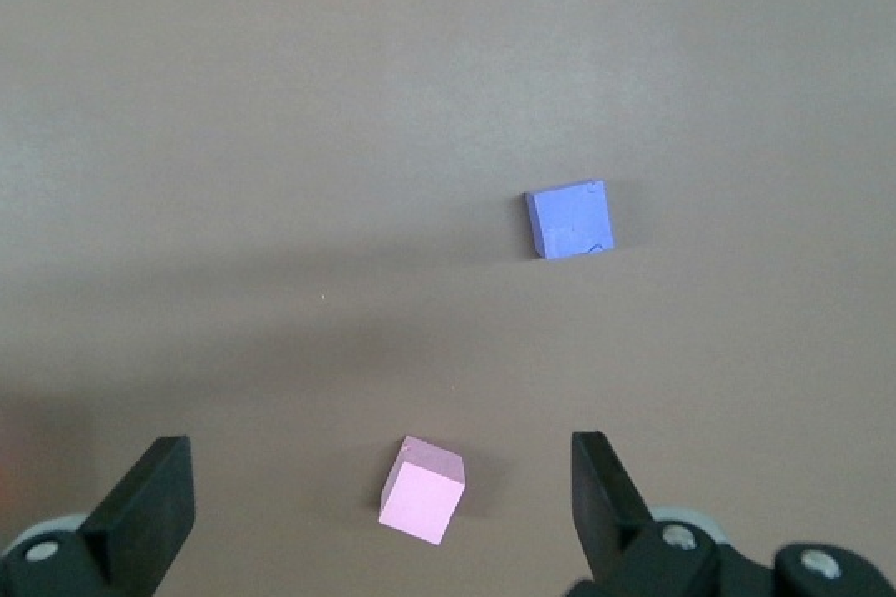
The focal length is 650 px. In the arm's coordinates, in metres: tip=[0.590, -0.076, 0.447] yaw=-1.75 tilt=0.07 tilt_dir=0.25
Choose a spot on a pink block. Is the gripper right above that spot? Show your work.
Pink block: at (428, 478)
Going straight down, the gripper lands at: (425, 246)
Offset right in the picture ≈ 0.001 m
Offset up in the picture ≈ -0.198 m
Picture right, in the arm's axes = (cos(yaw), sin(yaw)) = (cos(-1.75), sin(-1.75)) = (-0.178, -0.984)
Picture up, in the arm's axes = (-sin(yaw), cos(yaw)) = (0.984, -0.178)
Move = offset right × picture right + offset up × picture up = 0.001 × (-0.178, -0.984) + (-0.198) × (0.984, -0.178) = (-0.195, 0.034) m
New position = tip + move = (0.590, -0.076) + (-0.195, 0.034) = (0.395, -0.042) m
Length of the move = √((-0.195)² + 0.034²) = 0.198 m
Lined up (within 0.02 m)? 0.198 ≥ 0.02, so no
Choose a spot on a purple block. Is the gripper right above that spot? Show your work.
Purple block: at (567, 213)
Going straight down, the gripper lands at: (425, 246)
Offset right in the picture ≈ 0.124 m
Offset up in the picture ≈ 0.034 m
Picture right, in the arm's axes = (cos(yaw), sin(yaw)) = (cos(-1.75), sin(-1.75)) = (-0.178, -0.984)
Picture up, in the arm's axes = (-sin(yaw), cos(yaw)) = (0.984, -0.178)
Move = offset right × picture right + offset up × picture up = 0.124 × (-0.178, -0.984) + 0.034 × (0.984, -0.178) = (0.011, -0.128) m
New position = tip + move = (0.590, -0.076) + (0.011, -0.128) = (0.601, -0.204) m
Length of the move = √(0.011² + (-0.128)²) = 0.128 m
Lined up (within 0.02 m)? 0.128 ≥ 0.02, so no
